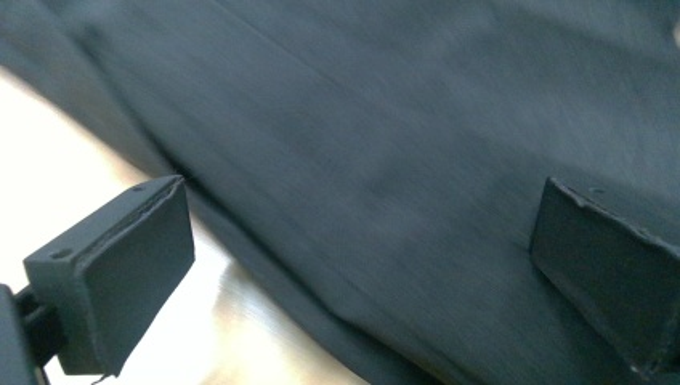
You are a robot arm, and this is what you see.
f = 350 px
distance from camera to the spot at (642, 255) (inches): 2.4
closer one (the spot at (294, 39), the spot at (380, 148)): spot at (380, 148)
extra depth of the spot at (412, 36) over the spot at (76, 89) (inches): 0.9
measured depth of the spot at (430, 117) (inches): 6.2
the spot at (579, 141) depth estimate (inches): 5.8
